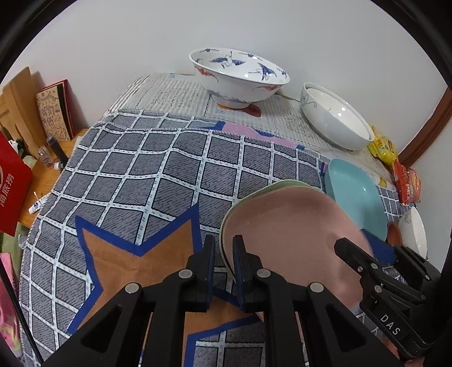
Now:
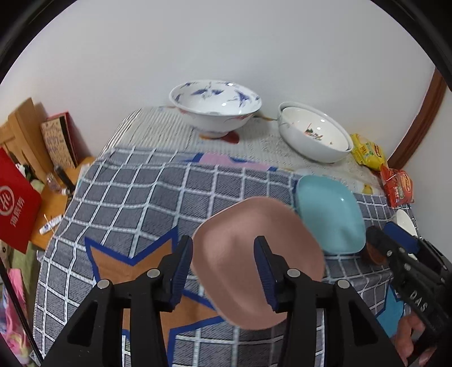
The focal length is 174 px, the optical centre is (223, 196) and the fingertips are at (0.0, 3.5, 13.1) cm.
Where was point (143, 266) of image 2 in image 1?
[155, 257]
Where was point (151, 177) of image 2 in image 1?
[163, 143]
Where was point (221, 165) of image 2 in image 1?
[247, 136]
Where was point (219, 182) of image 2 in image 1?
[246, 155]
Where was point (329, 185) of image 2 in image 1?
[354, 172]
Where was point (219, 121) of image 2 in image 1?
[248, 87]
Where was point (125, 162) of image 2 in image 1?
[131, 126]
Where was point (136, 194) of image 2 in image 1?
[144, 162]
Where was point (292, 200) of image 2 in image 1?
[320, 183]
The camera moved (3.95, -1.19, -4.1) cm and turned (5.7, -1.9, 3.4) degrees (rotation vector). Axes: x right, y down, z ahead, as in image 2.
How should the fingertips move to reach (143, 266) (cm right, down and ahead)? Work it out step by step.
Match in image 1: (155, 257)
Lens distortion: too large to triangulate
Depth by eye: about 16.8 cm
Right of the camera: about -8.9 cm
Down from the camera: about 7.8 cm
From the fingertips = (right, down, depth) - fingertips = (-8.9, 7.8, 16.8) - (0.0, 3.5, 13.1) = (-8.9, 4.3, 3.7) cm
Between the fingers? no
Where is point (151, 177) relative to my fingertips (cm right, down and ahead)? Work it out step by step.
Match in image 1: (163, 143)
Lens distortion: too large to triangulate
Depth by eye: about 24.9 cm
Right of the camera: about -11.0 cm
Down from the camera: about -2.9 cm
From the fingertips = (right, down, depth) - fingertips = (-11.0, -2.9, 24.9) - (0.0, 3.5, 13.1) = (-11.0, -6.4, 11.8) cm
Between the fingers? no
